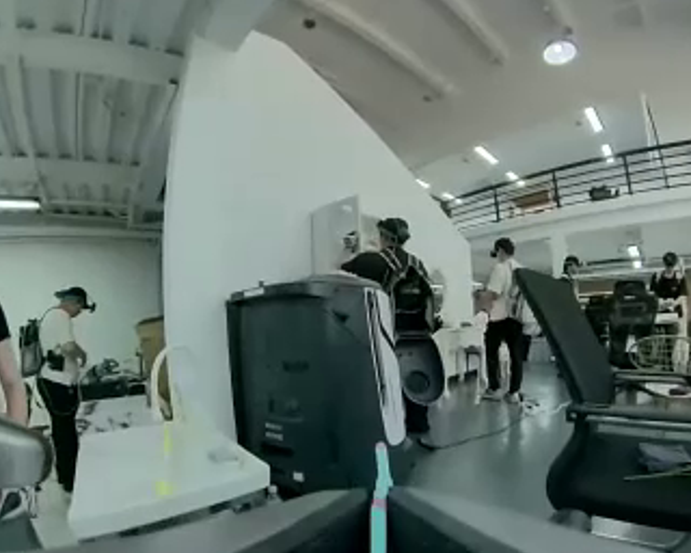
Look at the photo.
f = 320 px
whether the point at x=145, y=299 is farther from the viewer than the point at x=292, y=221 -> yes
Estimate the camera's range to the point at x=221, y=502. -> 0.64 m
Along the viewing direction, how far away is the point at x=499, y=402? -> 2.71 m
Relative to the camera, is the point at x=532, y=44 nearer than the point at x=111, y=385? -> no
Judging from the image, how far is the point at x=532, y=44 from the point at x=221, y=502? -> 7.13 m
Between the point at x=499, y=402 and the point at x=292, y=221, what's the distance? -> 2.50 m
